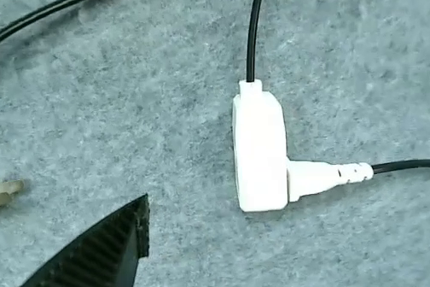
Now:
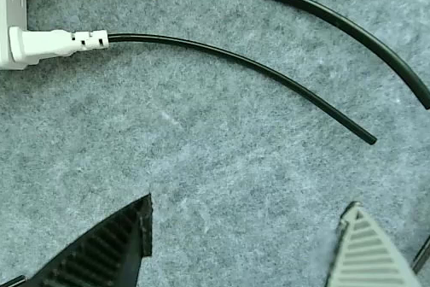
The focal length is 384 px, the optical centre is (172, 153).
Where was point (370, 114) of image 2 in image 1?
out of view
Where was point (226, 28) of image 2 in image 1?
out of view
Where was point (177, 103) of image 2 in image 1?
out of view
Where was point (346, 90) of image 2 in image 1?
out of view
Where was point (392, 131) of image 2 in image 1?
out of view
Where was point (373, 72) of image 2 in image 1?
out of view
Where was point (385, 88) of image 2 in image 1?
out of view
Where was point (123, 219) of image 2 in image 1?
on the gripper
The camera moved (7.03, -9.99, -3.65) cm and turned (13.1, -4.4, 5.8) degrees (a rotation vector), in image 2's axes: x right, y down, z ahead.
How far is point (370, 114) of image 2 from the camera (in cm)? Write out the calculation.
In image 1: out of view, so can't triangulate
Depth by eye ≈ 17.9 cm
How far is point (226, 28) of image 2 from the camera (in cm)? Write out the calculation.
In image 1: out of view, so can't triangulate
Depth by eye ≈ 17.4 cm
